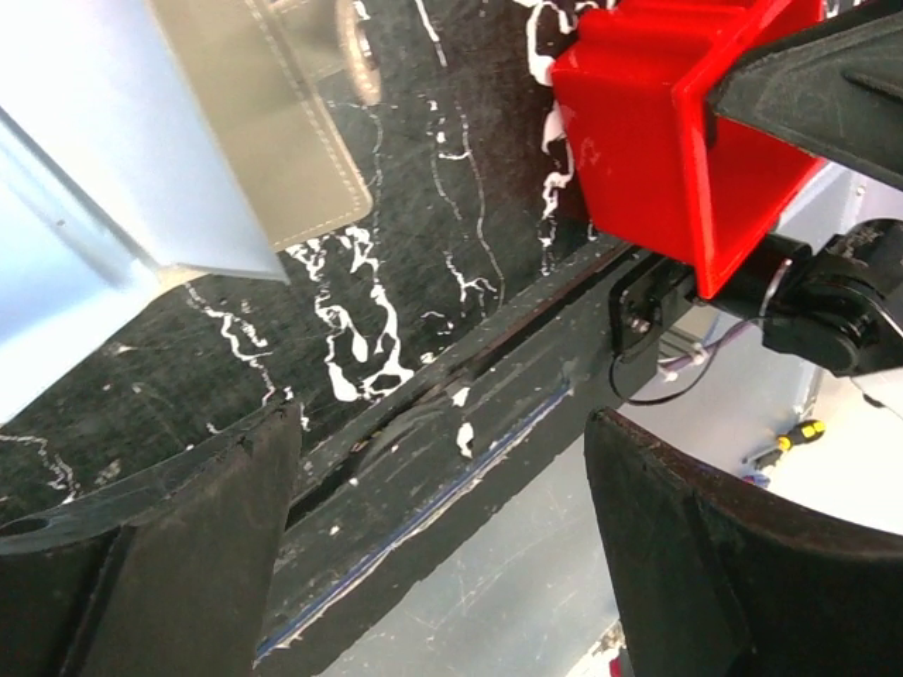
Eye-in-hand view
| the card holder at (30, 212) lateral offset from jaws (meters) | left 0.110 |
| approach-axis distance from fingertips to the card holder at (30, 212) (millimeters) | 49 |
